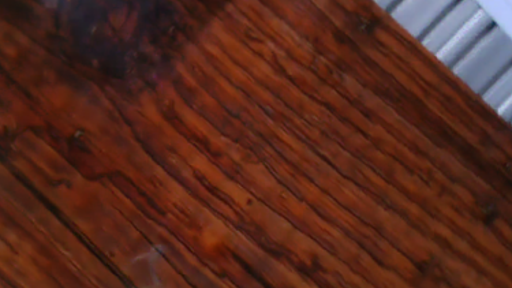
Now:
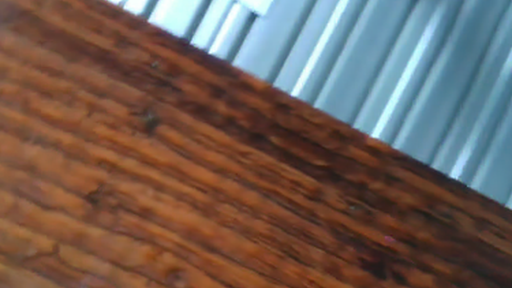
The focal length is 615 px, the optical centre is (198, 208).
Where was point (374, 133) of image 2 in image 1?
out of view
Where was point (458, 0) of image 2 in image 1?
out of view
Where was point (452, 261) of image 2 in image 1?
out of view
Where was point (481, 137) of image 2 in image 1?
out of view
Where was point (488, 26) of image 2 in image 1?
out of view
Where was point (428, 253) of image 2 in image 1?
out of view
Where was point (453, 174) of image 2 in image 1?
out of view
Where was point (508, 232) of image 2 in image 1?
out of view
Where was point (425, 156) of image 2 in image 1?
out of view
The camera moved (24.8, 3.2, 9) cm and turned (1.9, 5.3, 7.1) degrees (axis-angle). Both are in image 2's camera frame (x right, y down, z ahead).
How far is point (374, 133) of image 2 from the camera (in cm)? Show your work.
Match in image 1: out of view, so can't triangulate
Depth ~ 54.6 cm
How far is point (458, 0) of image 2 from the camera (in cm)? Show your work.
Match in image 1: out of view, so can't triangulate
Depth ~ 55.5 cm
